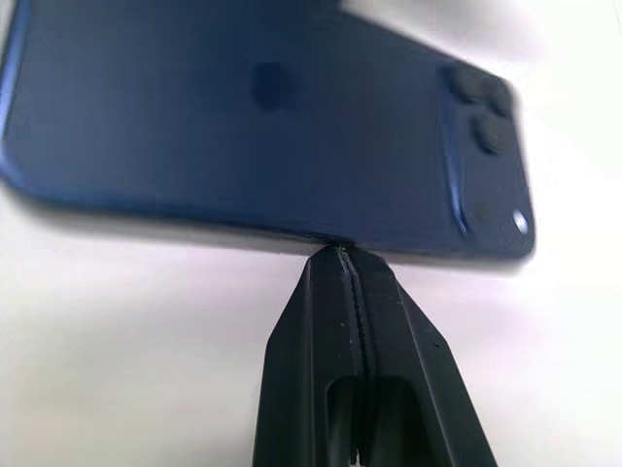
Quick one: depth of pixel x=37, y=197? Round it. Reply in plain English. Roughly 0.07 metres.
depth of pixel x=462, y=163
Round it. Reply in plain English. The depth is 0.12 metres.
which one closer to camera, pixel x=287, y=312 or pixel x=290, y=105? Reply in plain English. Pretty sure it's pixel x=287, y=312.
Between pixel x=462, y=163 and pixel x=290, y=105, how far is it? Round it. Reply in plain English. Estimated: 0.06 metres.
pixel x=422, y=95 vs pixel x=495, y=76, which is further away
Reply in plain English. pixel x=495, y=76
